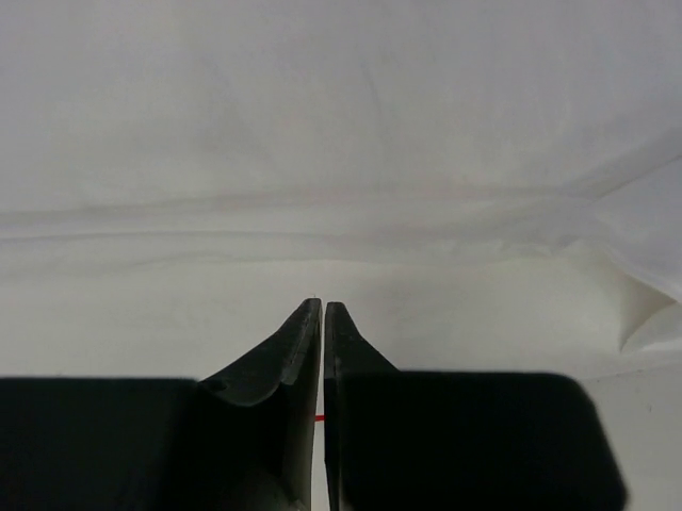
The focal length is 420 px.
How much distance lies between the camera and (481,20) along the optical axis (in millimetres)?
195

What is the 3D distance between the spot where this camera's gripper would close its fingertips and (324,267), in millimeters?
66

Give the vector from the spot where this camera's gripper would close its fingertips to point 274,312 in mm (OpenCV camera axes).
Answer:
(-27, 9, 68)

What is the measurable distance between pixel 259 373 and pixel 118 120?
163mm

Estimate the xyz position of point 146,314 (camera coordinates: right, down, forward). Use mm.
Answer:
(-97, 27, 212)

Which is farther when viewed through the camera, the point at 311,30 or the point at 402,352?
the point at 402,352

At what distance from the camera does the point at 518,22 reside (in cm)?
19.6

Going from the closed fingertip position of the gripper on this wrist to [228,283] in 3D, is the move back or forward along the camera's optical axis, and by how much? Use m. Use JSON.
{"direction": "forward", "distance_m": 0.062}

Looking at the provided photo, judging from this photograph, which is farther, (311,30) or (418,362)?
(418,362)

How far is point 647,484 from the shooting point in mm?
267

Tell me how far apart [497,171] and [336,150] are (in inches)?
3.26

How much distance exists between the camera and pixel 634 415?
0.25 meters

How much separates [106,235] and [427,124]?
0.17 meters

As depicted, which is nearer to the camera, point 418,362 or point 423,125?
point 423,125

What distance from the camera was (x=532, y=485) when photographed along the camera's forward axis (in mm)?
29

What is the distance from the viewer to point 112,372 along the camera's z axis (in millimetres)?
217

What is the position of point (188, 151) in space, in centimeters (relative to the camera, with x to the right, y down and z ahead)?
(-7.0, -5.2, 19.6)

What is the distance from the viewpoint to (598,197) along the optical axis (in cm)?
21.9

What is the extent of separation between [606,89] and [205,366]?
250 mm

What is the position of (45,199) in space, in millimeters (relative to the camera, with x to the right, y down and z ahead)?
(-138, -30, 195)

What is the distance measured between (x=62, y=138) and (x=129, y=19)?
6.2cm

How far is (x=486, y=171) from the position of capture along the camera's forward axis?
210mm

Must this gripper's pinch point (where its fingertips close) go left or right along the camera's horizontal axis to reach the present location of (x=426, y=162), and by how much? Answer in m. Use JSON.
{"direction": "right", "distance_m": 0.050}

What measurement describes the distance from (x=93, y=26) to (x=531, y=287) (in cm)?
24.8

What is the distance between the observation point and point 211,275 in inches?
8.26
